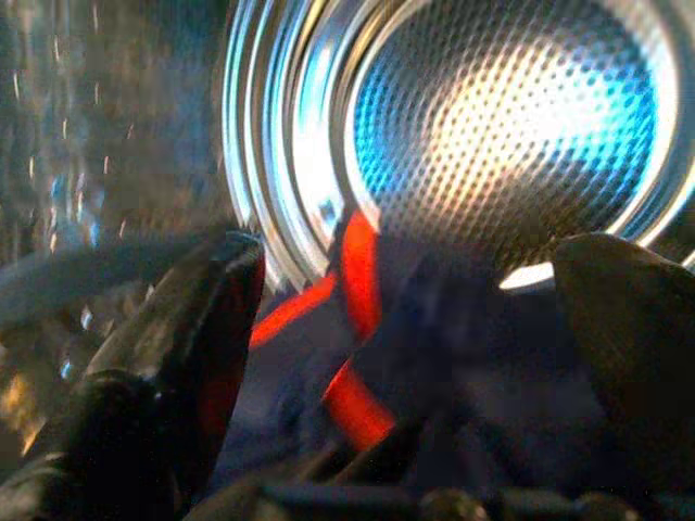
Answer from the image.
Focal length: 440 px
**Question:** depth check: the spot at pixel (103, 23) beyond the spot at pixel (307, 234)? (yes/no)
**Answer:** no

**Question:** What's the range from the camera to the spot at pixel (338, 170)? Report lengths in inches. Tell me briefly.
**Answer:** Estimated at 21.9 in.

**Question:** distance from the spot at pixel (576, 70) to the spot at pixel (280, 91)? Report lengths in inches. Tell me briefly.
**Answer:** ~12.9 in

**Question:** camera to the spot at pixel (670, 347) distance pls
Report lengths in inches. Tell me briefly.
**Answer:** It's about 2.6 in away.

**Question:** Need the closer of the spot at pixel (576, 70) and the spot at pixel (280, 91) to the camera. Tell me briefly.
**Answer:** The spot at pixel (576, 70) sits closer.

**Question:** Is the camera more than 9.3 in away from the spot at pixel (501, 66)? (yes/no)
**Answer:** yes

**Question:** Let me check the distance from the spot at pixel (307, 234) to the spot at pixel (501, 66). Report lengths in inches. Tell me briefly.
**Answer:** Somewhere around 11.4 in.

